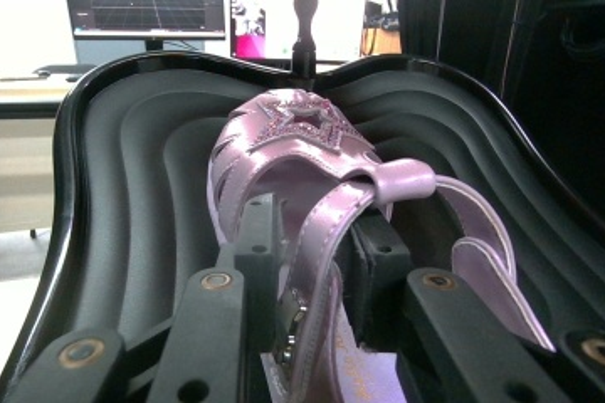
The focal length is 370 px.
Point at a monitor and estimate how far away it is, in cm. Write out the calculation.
Position in the image: (157, 20)
Endpoints: (71, 20), (224, 20)
Apparent span = 224 - 71 = 153 px
Real span ≈ 58.5 cm
Depth = focal length * real span / apparent span = 370 * 58.5 / 153 = 141.5 cm
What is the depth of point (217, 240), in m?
0.157
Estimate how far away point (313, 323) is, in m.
0.085
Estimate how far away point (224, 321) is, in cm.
6.1
